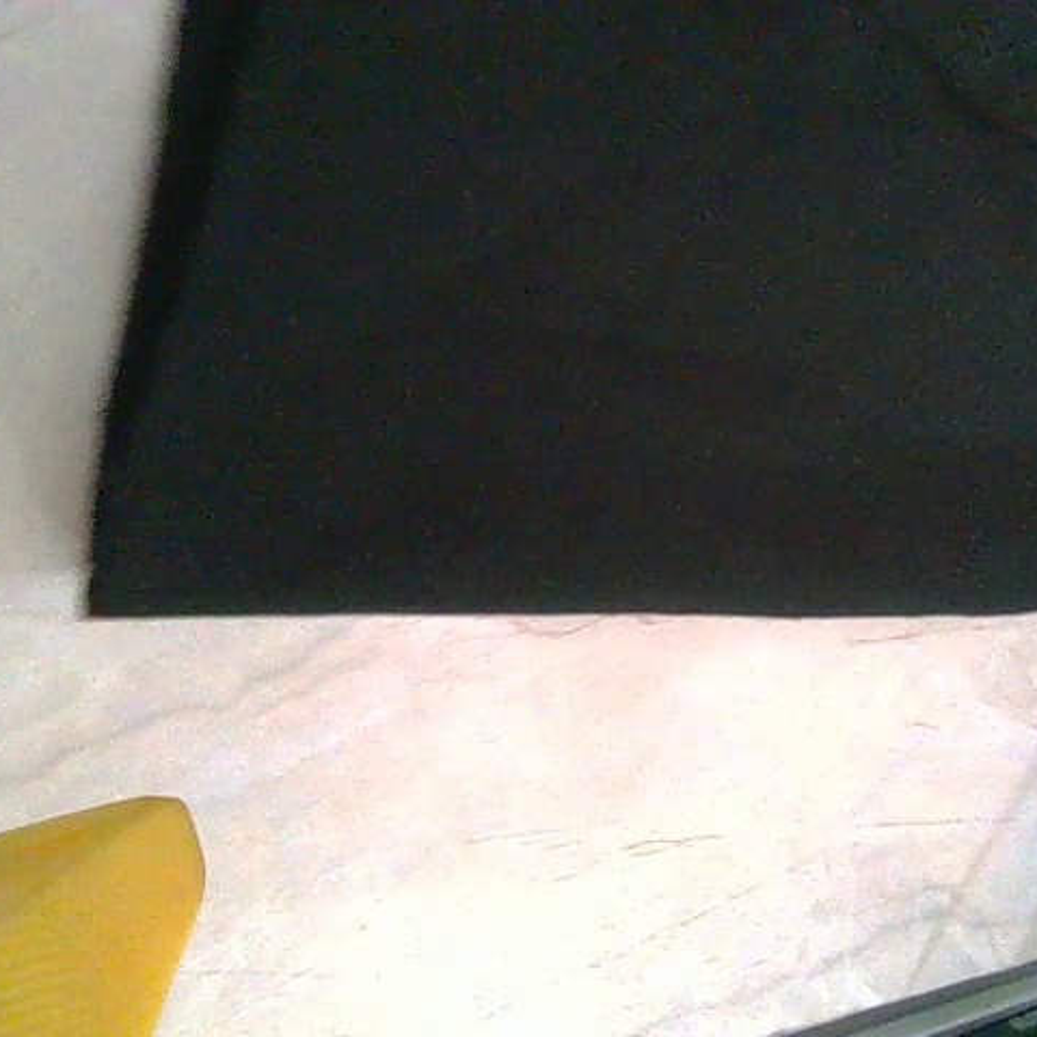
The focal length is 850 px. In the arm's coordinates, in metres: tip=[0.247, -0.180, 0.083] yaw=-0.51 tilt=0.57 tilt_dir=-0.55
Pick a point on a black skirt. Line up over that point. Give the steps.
Black skirt: at (694, 303)
Spot straight below the gripper: (412, 586)
Offset right in the picture: about 0.053 m
Offset up in the picture: about 0.040 m
Picture right, in the arm's axes = (cos(yaw), sin(yaw)) = (cos(-0.51), sin(-0.51)) = (0.873, -0.488)
Picture up, in the arm's axes = (-sin(yaw), cos(yaw)) = (0.488, 0.873)
Move = offset right * picture right + offset up * picture up = 0.053 * (0.873, -0.488) + 0.040 * (0.488, 0.873) = (0.066, 0.009) m
Target = tip + move = (0.247, -0.180) + (0.066, 0.009) = (0.313, -0.171) m
Length of the move = sqrt(0.066^2 + 0.009^2) = 0.067 m
Lined up already (within 0.02 m)? 0.067 >= 0.02, so no
